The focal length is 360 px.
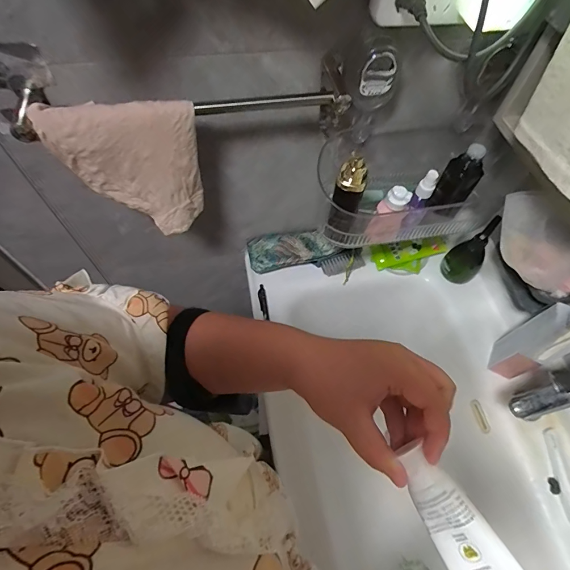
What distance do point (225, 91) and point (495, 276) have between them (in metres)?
0.586

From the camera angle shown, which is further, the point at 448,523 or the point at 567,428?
the point at 567,428

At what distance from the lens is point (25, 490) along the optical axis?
0.486ft

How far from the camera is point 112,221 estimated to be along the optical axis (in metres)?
0.613

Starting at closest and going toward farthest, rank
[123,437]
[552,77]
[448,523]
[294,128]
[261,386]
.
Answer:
1. [123,437]
2. [448,523]
3. [261,386]
4. [552,77]
5. [294,128]

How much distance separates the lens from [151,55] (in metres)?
0.437

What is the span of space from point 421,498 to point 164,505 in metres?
0.156

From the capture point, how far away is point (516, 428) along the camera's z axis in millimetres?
599

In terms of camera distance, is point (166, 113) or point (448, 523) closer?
point (448, 523)

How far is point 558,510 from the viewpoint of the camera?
0.541 m

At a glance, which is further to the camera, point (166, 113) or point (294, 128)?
point (294, 128)

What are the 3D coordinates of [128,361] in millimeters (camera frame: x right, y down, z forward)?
(-125, 61, 286)

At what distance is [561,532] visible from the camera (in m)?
0.531

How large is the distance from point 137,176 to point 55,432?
37.1 cm

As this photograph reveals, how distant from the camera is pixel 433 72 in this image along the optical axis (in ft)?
1.627

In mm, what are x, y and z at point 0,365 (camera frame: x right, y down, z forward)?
(-135, 38, 171)

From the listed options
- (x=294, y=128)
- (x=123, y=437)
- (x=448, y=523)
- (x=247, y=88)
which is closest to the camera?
(x=123, y=437)

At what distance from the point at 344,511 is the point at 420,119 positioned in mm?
607

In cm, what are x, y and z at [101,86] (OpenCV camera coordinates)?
(-22.8, -24.8, 44.8)

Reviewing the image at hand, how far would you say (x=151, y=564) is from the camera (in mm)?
174

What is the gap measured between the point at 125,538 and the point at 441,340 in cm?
66.6

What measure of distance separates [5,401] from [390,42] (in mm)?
509

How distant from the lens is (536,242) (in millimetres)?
511
